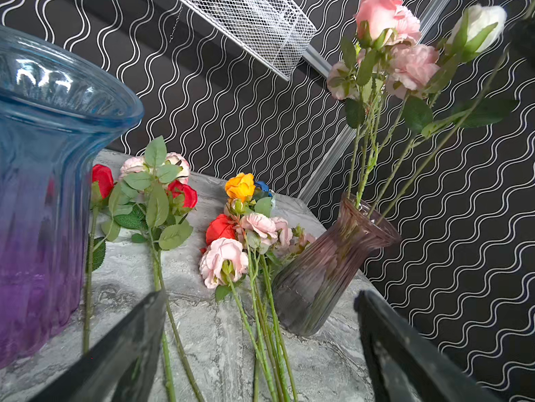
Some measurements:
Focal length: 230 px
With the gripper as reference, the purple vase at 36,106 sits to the left.
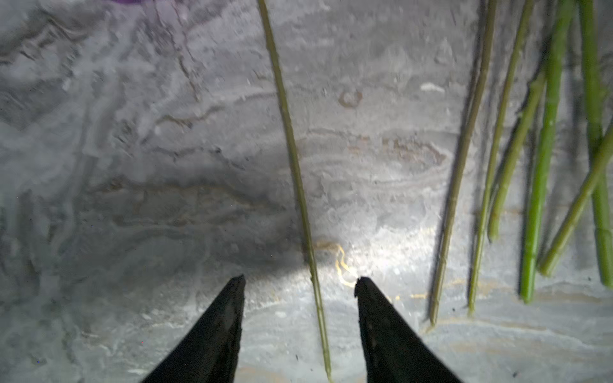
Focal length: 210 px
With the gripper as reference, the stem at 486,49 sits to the right.
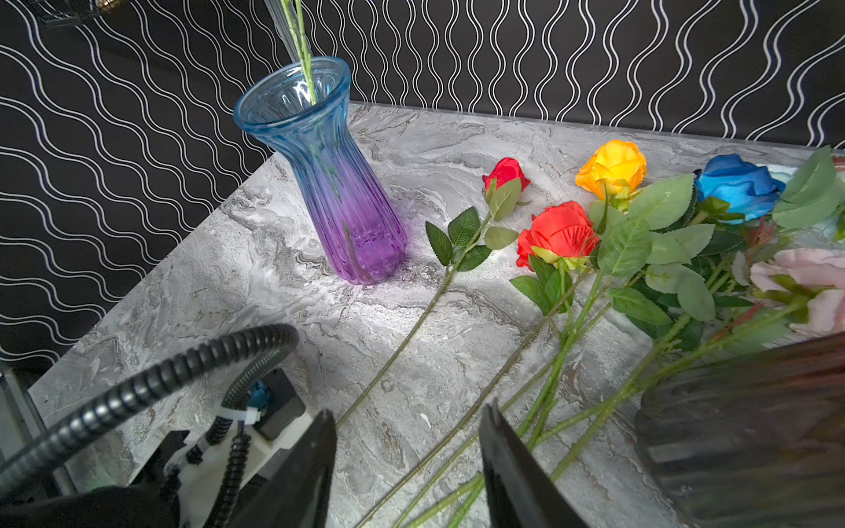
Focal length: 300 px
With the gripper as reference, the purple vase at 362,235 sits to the left.
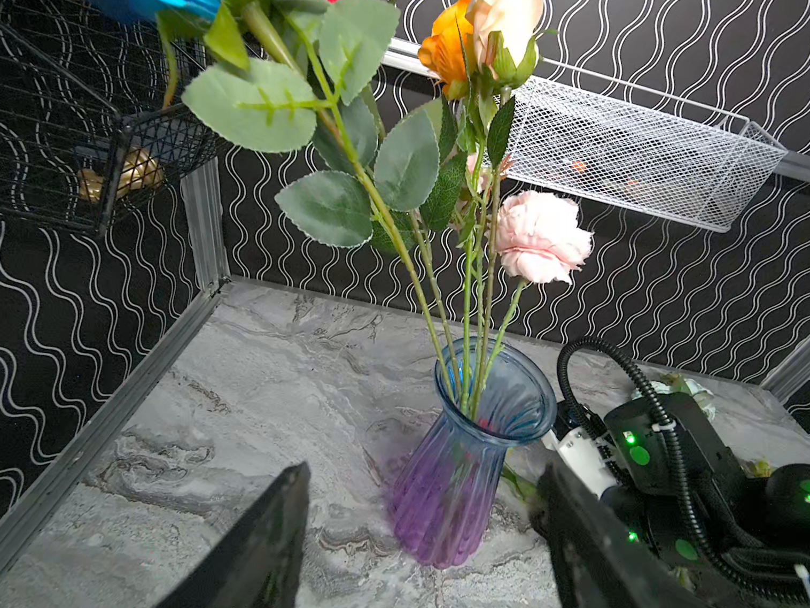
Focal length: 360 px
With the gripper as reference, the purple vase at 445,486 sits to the right.
